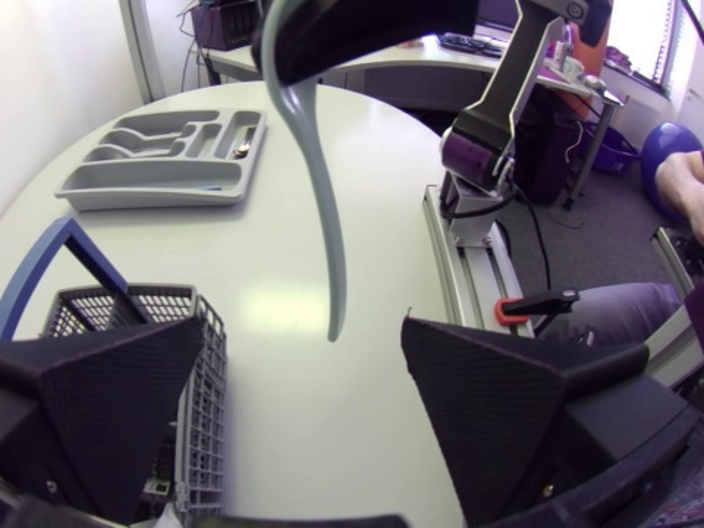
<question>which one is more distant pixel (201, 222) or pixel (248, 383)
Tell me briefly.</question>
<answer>Of the two, pixel (201, 222) and pixel (248, 383), the farther is pixel (201, 222).</answer>
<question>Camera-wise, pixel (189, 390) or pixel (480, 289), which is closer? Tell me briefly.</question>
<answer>Checking pixel (189, 390) against pixel (480, 289), the one with less depth is pixel (189, 390).</answer>
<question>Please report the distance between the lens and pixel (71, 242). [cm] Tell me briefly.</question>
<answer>In camera coordinates, pixel (71, 242) has a depth of 16.0 cm.</answer>
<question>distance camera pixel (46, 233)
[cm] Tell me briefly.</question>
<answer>Looking through the camera, pixel (46, 233) is about 13.9 cm away.</answer>
